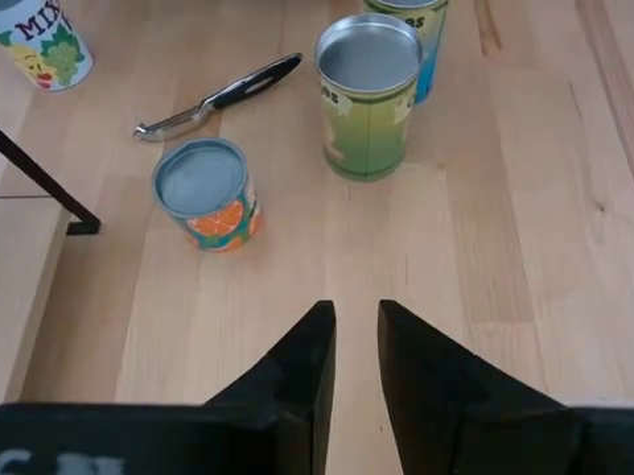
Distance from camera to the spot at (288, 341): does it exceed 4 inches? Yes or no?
No
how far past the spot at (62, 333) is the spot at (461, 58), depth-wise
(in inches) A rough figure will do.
3 inches
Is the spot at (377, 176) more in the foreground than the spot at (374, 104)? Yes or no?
No
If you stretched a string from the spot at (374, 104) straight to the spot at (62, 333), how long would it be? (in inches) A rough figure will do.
11 inches
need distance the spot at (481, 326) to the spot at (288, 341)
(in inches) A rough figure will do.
9 inches
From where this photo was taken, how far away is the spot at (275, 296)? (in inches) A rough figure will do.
12 inches
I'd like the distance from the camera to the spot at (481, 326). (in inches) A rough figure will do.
11 inches
